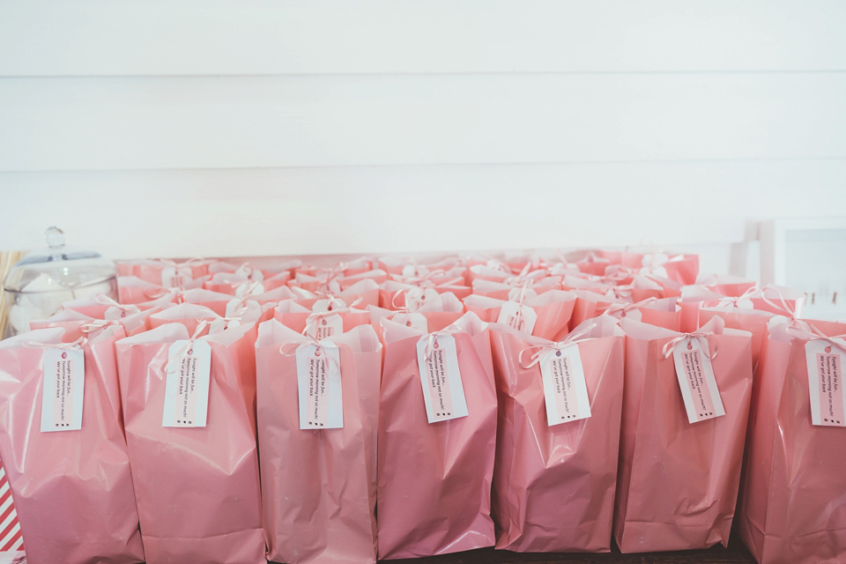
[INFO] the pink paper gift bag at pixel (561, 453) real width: 11.8cm
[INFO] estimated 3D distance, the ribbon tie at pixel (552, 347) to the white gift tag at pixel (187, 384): 35.5cm
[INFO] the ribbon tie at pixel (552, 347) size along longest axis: 8.4cm
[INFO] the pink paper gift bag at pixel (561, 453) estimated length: 22.6cm
